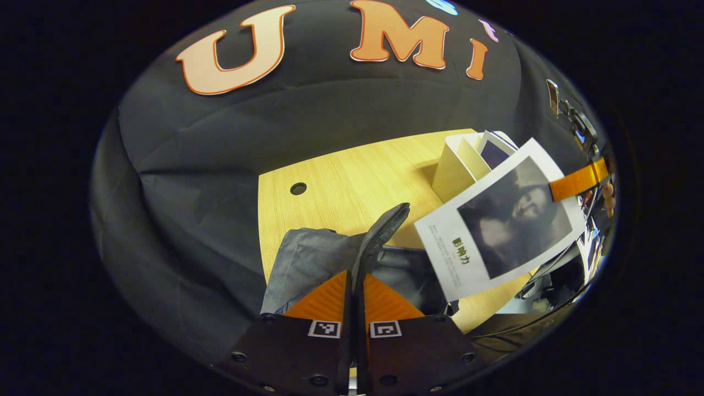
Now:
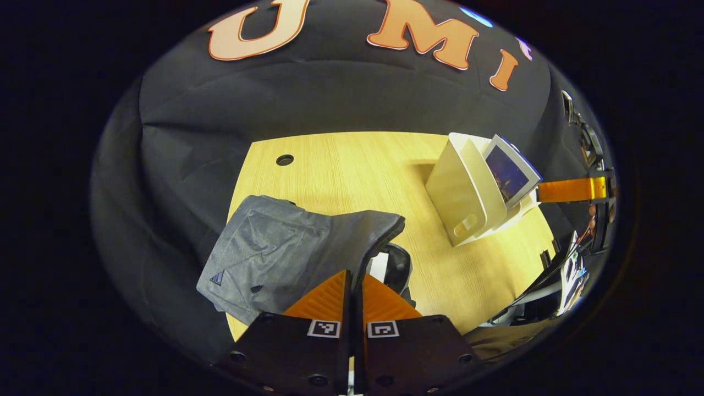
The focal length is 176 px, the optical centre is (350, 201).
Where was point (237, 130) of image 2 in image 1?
[241, 166]
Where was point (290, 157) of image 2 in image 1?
[302, 184]
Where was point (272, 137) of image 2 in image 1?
[278, 167]
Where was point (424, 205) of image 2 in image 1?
[435, 206]
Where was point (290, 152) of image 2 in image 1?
[301, 179]
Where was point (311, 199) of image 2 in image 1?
[336, 222]
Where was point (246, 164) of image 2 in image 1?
[261, 199]
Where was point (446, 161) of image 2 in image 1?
[448, 165]
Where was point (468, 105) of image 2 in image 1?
[452, 100]
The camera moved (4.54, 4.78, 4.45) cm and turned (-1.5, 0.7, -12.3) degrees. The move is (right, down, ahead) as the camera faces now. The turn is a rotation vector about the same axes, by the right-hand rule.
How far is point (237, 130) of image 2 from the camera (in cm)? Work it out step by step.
Match in image 1: (241, 166)
Lens distortion: too large to triangulate
Depth by eye ≈ 50.1 cm
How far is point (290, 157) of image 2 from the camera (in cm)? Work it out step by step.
Match in image 1: (302, 184)
Lens distortion: too large to triangulate
Depth by eye ≈ 54.3 cm
